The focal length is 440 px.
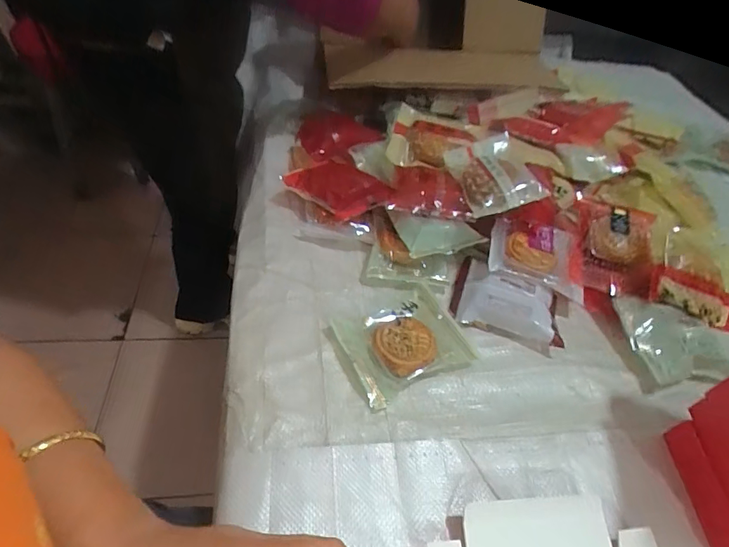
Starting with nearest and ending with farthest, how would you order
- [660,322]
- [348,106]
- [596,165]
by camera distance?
1. [660,322]
2. [596,165]
3. [348,106]

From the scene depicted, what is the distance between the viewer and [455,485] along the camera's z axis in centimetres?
40.3

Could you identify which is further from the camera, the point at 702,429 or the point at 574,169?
the point at 574,169

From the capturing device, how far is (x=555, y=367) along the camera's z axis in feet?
1.581

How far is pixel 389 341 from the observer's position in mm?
471

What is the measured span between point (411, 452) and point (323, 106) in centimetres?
62.7

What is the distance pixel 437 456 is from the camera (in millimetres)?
414

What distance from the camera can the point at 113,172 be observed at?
4.993ft

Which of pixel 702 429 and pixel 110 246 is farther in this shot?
pixel 110 246

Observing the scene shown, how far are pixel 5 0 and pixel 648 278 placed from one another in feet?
6.029

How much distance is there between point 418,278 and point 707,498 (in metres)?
0.349

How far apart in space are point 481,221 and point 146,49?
2.372 feet

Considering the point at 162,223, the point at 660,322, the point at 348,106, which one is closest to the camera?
the point at 660,322

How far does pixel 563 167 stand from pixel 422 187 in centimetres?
21.2

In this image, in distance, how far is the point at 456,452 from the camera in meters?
0.420

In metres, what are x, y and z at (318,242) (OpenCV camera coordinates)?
(-0.063, -0.043, 0.596)

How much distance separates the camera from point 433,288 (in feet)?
1.795

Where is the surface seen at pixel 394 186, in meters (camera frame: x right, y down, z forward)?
(0.040, -0.117, 0.588)

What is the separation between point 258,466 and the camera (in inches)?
15.64

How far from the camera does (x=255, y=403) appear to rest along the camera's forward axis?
0.437m

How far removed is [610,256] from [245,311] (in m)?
0.449

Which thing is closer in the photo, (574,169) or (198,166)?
(574,169)

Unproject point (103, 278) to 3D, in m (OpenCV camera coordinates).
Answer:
(-0.922, 0.019, 1.542)
